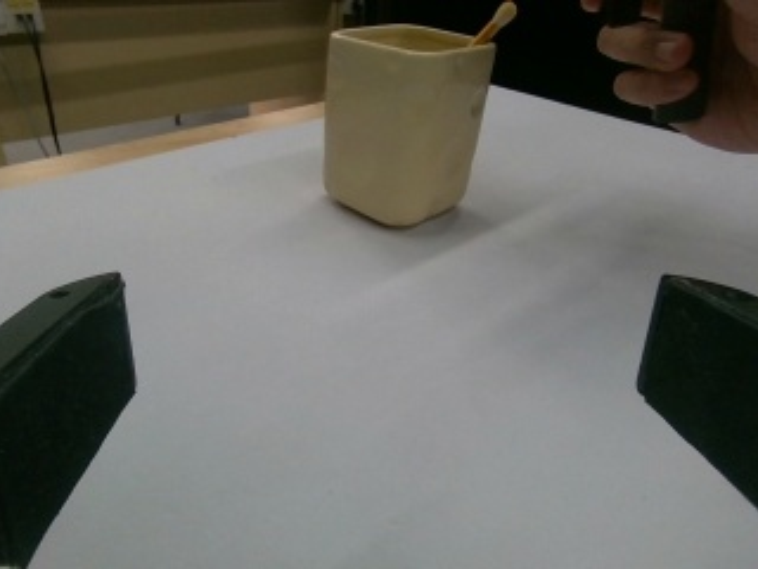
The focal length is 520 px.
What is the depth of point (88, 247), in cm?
30.9
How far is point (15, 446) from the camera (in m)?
0.06
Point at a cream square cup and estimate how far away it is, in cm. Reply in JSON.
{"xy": [406, 88], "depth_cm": 28.8}
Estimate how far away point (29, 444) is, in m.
0.07
